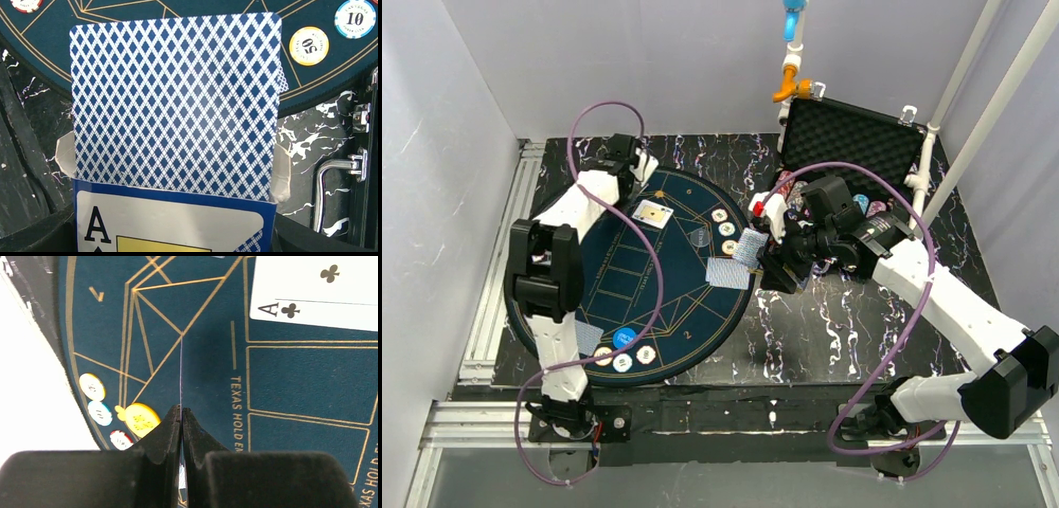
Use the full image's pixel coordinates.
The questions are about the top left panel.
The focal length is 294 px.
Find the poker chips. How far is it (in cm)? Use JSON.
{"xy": [309, 45], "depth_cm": 30.6}
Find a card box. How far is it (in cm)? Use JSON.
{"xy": [154, 219], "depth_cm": 8.9}
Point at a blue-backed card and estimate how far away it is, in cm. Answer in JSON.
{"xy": [174, 98], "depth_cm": 8.3}
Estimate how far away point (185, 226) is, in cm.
8.7
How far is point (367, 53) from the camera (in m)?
0.301
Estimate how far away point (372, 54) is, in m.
0.300
